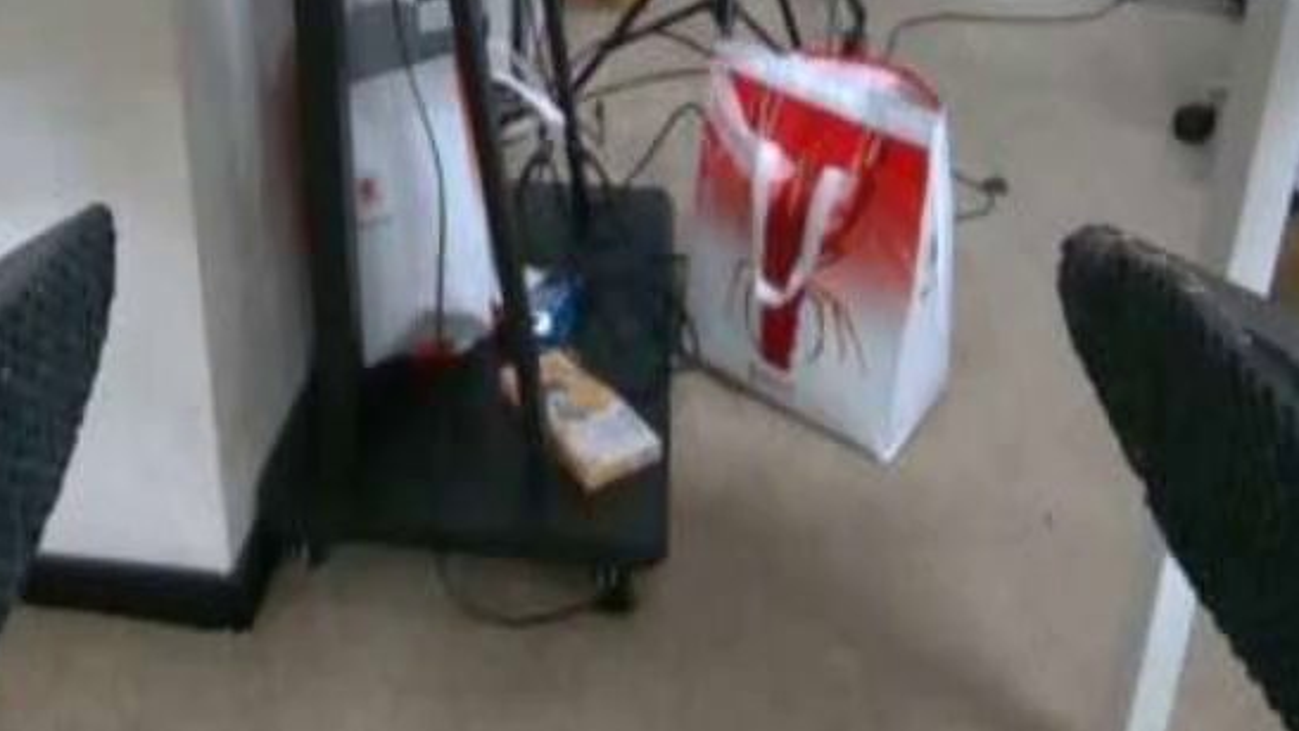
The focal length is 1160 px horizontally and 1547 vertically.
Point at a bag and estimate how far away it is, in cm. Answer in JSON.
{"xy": [827, 212], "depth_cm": 134.8}
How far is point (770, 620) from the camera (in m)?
1.143
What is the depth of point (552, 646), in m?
1.130
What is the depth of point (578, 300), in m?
1.463
